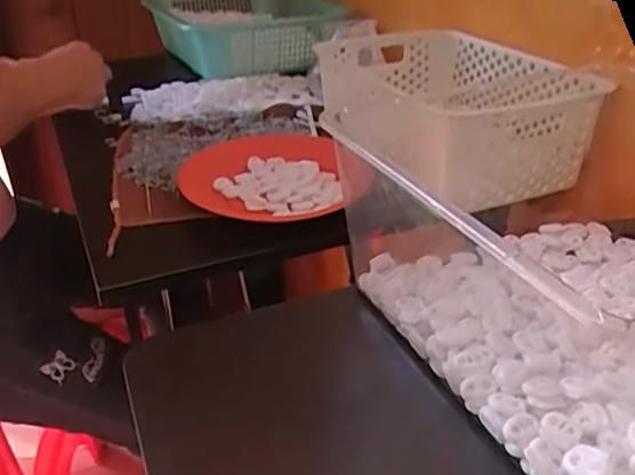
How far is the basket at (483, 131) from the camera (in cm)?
77.4
